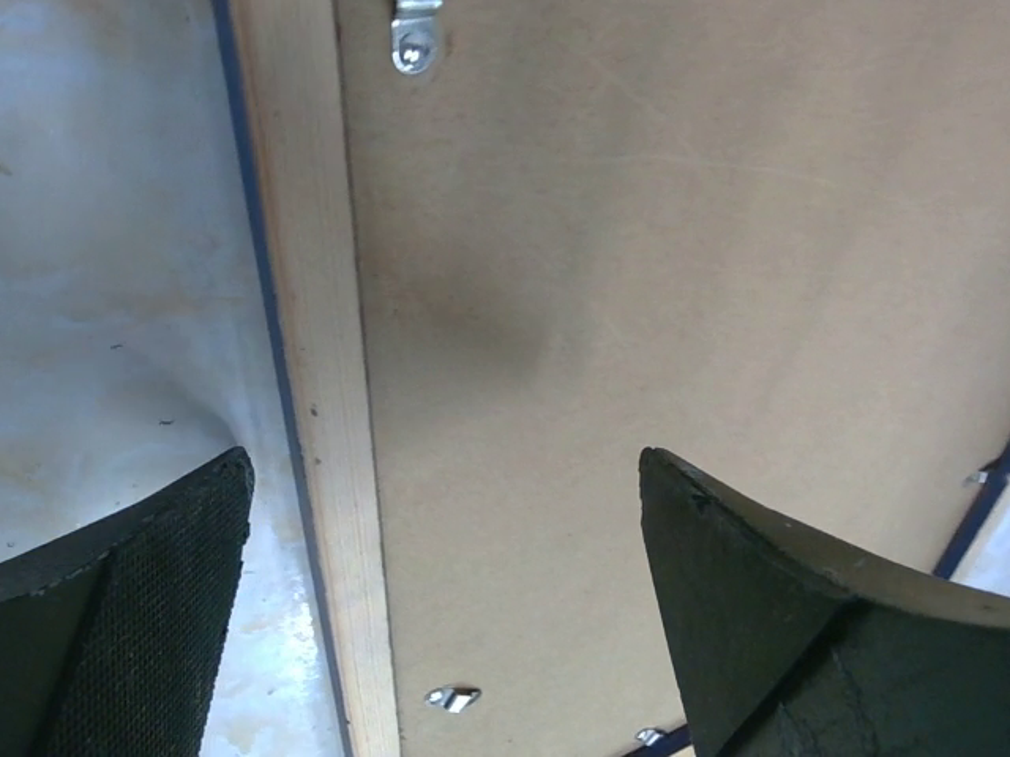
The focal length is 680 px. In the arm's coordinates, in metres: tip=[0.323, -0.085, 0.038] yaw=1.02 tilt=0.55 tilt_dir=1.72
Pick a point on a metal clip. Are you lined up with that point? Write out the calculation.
Metal clip: at (414, 30)
Going straight down, the gripper lands at: (416, 426)
Gap right in the image: about 0.000 m
Gap up in the image: about 0.084 m
Image right, in the arm's axes = (cos(yaw), sin(yaw)) = (cos(1.02), sin(1.02)) = (0.523, 0.852)
Image up, in the arm's axes = (-sin(yaw), cos(yaw)) = (-0.852, 0.523)
Move = gap right * image right + gap up * image up = 0.000 * (0.523, 0.852) + 0.084 * (-0.852, 0.523) = (-0.072, 0.044) m
Goal = tip + move = (0.323, -0.085) + (-0.072, 0.044) = (0.251, -0.041) m
Distance to move = sqrt((-0.072)^2 + 0.044^2) = 0.084 m
Lined up (within 0.02 m)? 0.084 >= 0.02, so no
